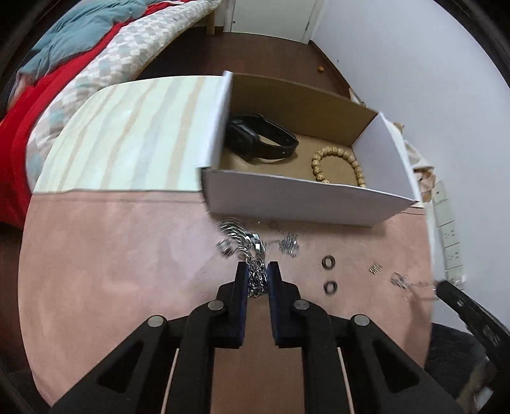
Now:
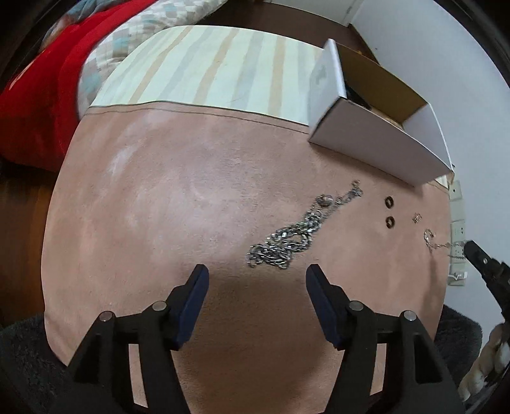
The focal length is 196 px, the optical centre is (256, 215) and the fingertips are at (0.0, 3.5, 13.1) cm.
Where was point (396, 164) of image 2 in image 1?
[330, 213]
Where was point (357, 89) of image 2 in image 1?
[281, 122]
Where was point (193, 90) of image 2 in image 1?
[101, 172]
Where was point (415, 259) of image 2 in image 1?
[378, 312]
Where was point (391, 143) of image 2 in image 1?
[306, 194]
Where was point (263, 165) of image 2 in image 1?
[161, 250]
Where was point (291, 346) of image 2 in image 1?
out of view
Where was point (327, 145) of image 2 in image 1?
[231, 212]
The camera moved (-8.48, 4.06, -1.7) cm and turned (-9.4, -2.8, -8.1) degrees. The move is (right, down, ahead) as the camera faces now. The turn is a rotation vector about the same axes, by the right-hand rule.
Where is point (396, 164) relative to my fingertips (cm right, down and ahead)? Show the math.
Same point in image 1: (330, 213)
Lens distortion: too large to triangulate
Estimated depth ~ 17.9 cm
Right of the camera ~ 16.2 cm
Down from the camera ~ -5.9 cm
From the fingertips = (right, down, depth) - fingertips = (16.2, -5.9, 17.9) - (0.0, 3.5, 13.1) = (16.2, -9.4, 4.8) cm
Between the fingers? no
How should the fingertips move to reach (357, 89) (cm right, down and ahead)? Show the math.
Same point in image 1: (281, 122)
Lens distortion: too large to triangulate
Estimated depth ~ 20.3 cm
Right of the camera ~ 14.1 cm
Down from the camera ~ -17.6 cm
From the fingertips = (right, down, depth) - fingertips = (14.1, -17.6, 20.3) - (0.0, 3.5, 13.1) = (14.1, -21.1, 7.2) cm
Between the fingers? no
